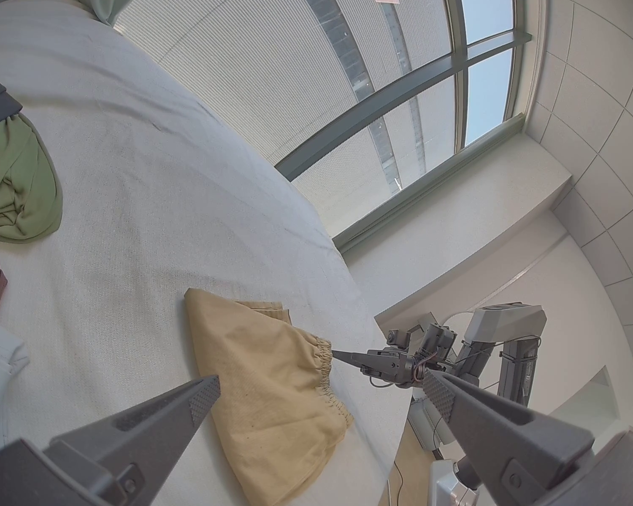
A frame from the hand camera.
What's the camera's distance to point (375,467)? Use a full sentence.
Seen from the camera, point (375,467) lies at a depth of 32.0 cm.
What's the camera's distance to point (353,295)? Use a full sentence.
Seen from the camera, point (353,295) lies at a depth of 103.9 cm.
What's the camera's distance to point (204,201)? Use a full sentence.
Seen from the camera, point (204,201) lies at a depth of 40.1 cm.
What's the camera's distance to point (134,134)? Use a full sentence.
Seen from the camera, point (134,134) lies at a depth of 30.0 cm.
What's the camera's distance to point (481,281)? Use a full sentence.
Seen from the camera, point (481,281) lies at a depth of 208.6 cm.
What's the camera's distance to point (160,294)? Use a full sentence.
Seen from the camera, point (160,294) lies at a depth of 21.4 cm.
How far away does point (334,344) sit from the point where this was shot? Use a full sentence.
The distance from the camera to point (334,344) comes out to 52.1 cm.
